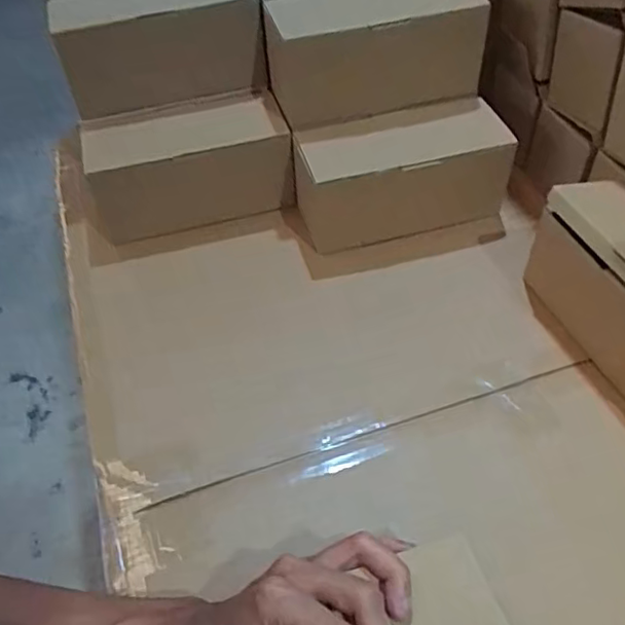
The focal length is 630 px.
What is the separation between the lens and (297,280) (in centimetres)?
64.7

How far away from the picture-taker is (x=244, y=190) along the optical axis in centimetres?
69.9

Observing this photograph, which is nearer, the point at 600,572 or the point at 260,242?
the point at 600,572

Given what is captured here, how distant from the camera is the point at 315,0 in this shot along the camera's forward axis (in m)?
0.69

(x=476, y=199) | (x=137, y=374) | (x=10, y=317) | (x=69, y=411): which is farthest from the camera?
(x=10, y=317)

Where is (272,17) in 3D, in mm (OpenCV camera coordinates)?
(-44, -327, 698)

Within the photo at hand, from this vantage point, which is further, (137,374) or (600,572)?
(137,374)

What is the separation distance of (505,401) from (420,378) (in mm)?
76

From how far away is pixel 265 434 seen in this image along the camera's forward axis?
21.65 inches

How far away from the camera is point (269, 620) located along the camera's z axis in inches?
13.09

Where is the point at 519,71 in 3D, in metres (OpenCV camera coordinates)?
(0.235, -0.274, 0.715)

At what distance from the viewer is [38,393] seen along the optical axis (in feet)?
5.18

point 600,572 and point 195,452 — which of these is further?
point 195,452

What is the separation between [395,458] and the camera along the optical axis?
1.733 feet

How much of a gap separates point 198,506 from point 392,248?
1.129 feet

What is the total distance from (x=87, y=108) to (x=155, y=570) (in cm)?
60.1

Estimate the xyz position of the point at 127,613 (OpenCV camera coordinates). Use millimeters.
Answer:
(-116, 189, 396)

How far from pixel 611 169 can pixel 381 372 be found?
31.6cm

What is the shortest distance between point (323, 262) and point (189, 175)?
0.564 feet

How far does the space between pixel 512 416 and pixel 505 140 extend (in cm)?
28.1

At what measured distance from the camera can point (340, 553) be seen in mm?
371

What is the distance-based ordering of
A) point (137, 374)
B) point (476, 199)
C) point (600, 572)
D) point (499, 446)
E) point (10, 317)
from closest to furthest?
point (600, 572)
point (499, 446)
point (137, 374)
point (476, 199)
point (10, 317)

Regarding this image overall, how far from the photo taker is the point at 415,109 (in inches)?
27.07
